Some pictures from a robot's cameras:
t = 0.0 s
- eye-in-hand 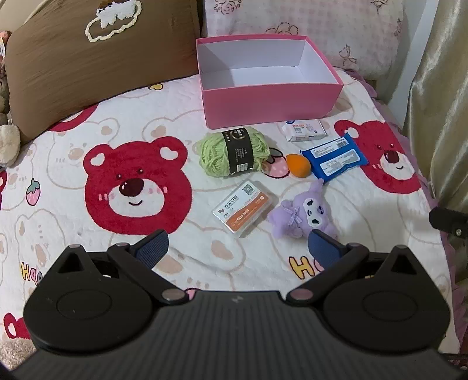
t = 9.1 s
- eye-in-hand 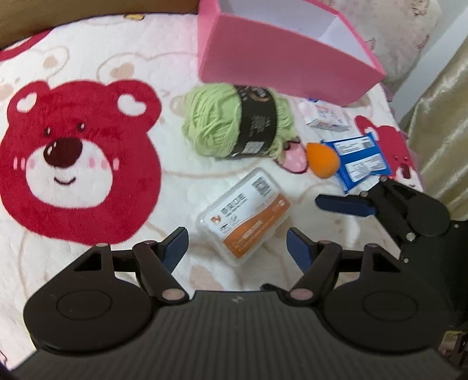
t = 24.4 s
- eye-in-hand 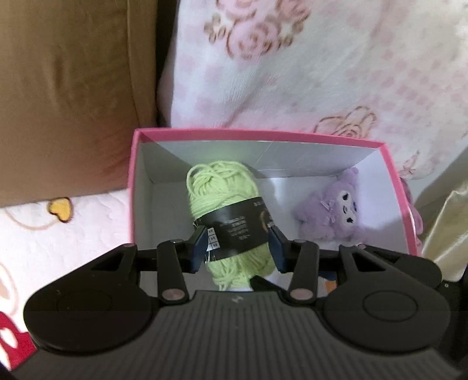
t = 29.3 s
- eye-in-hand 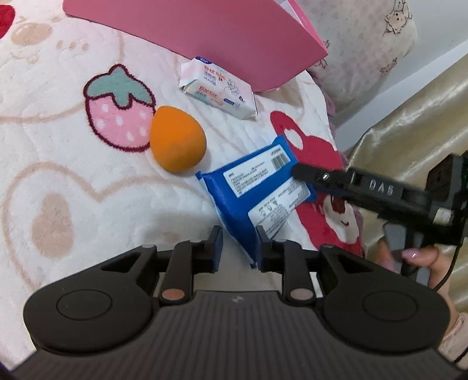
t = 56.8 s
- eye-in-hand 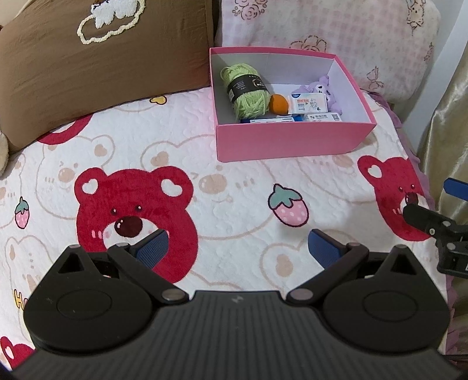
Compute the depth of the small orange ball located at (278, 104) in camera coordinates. 417 millimetres.
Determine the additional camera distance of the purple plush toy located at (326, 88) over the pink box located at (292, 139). 98 millimetres.
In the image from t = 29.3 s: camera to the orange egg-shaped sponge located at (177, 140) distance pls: 140 millimetres.
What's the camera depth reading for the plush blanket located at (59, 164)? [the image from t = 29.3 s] 103 millimetres.
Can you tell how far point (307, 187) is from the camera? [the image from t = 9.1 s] 269 millimetres.
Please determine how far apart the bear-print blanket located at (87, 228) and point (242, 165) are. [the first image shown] 324 millimetres.
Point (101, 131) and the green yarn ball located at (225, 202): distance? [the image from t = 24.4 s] 120 millimetres.
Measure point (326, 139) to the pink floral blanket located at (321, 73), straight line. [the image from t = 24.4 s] 74 millimetres.
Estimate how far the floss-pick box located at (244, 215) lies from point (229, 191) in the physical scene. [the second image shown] 27 millimetres.
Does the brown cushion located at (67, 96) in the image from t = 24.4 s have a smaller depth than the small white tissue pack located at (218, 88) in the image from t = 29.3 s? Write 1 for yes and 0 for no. 1
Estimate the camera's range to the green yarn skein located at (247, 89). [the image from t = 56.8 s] 383 millimetres.
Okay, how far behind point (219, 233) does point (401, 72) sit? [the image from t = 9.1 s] 289 millimetres.
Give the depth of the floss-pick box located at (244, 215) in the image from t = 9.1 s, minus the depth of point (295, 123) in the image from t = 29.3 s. -108 millimetres.
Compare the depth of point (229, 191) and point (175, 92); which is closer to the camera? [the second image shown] Point (229, 191).
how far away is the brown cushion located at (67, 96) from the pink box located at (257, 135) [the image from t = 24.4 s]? 156 millimetres.
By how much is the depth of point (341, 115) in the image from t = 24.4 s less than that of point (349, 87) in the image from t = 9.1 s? 95 millimetres.
